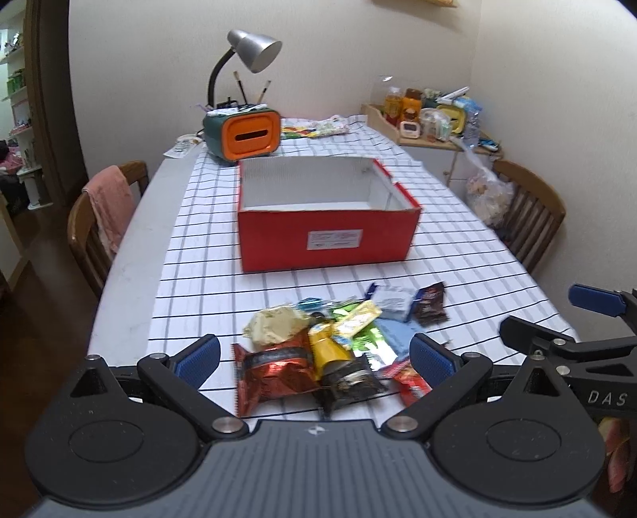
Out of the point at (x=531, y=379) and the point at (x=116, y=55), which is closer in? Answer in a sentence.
Pretty sure it's the point at (x=531, y=379).
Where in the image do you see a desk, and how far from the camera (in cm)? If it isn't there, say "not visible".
(x=198, y=279), 43.3 cm
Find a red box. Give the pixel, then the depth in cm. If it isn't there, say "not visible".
(x=328, y=238), 43.4 cm
